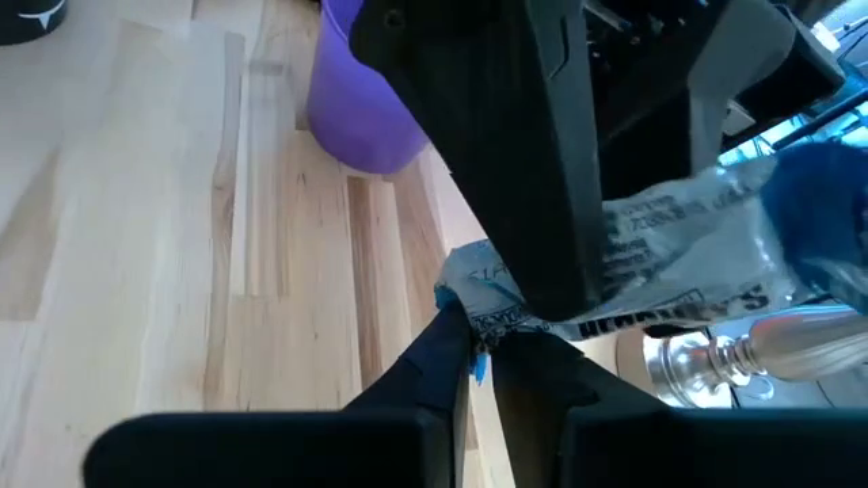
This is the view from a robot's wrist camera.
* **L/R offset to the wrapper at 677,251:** right: 3.4 centimetres
